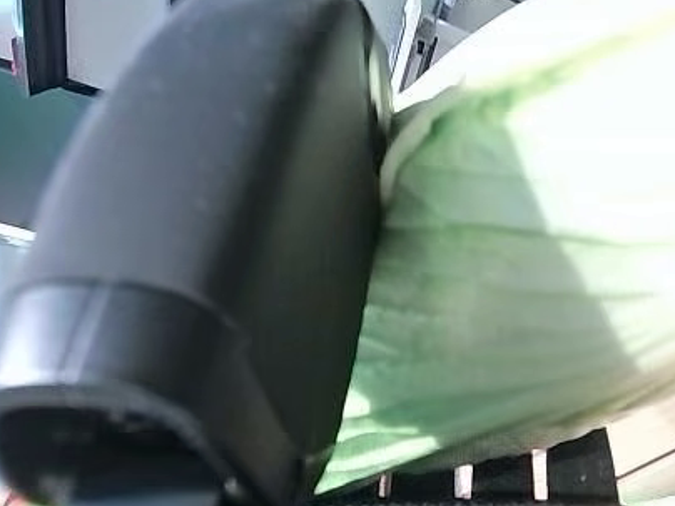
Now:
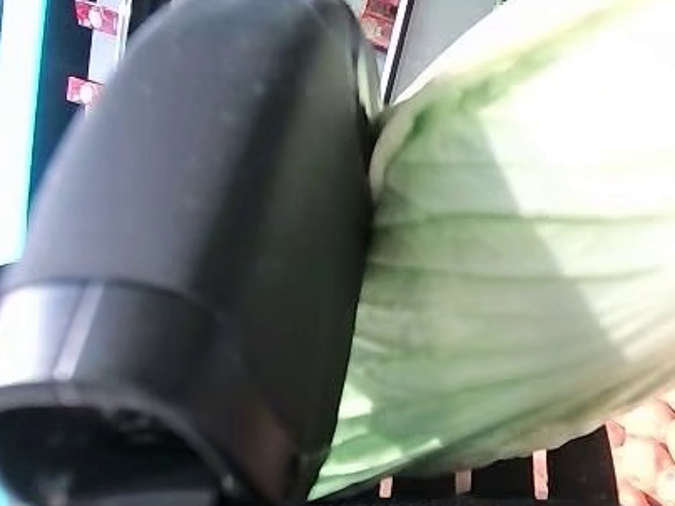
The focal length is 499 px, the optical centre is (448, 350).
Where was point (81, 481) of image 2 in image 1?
on the gripper
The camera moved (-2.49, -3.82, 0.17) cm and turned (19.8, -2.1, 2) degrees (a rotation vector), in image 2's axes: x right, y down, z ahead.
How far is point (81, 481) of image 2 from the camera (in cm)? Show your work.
Same point in image 1: it moves with the camera, so can't triangulate
Depth by eye ≈ 5.3 cm
